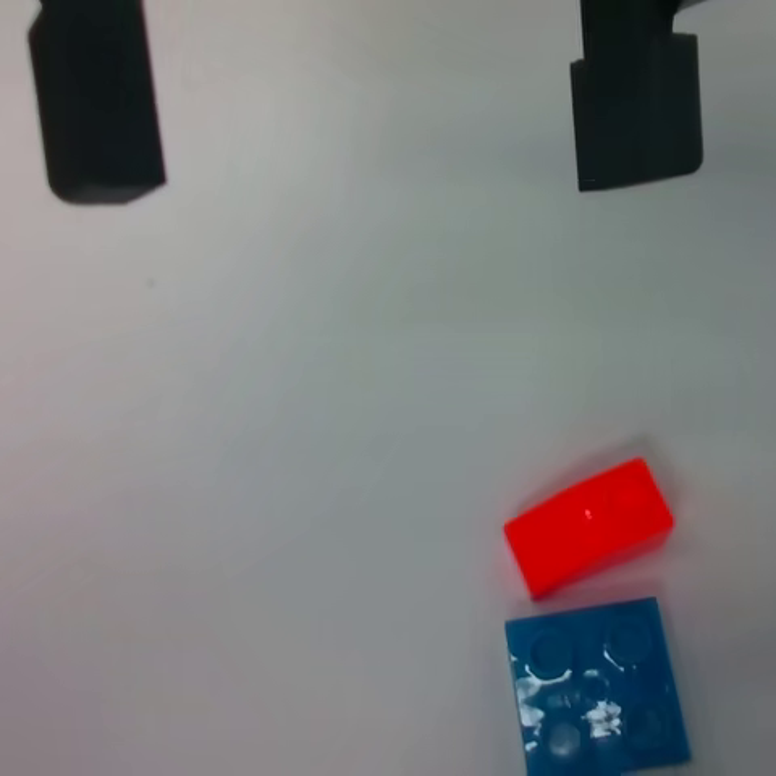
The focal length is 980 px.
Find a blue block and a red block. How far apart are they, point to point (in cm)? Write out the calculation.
Blue block: pixel (598, 681), depth ≈ 18.7 cm
Red block: pixel (590, 524), depth ≈ 19.2 cm
Offset across the image ≈ 2.9 cm
Depth offset = 19.2 - 18.7 = 0.5 cm
Distance = √(offset across the image² + depth offset²) = √(2.9² + 0.5²) = 2.9 cm
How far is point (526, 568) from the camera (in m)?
0.193
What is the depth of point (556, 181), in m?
0.235
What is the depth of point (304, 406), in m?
0.216
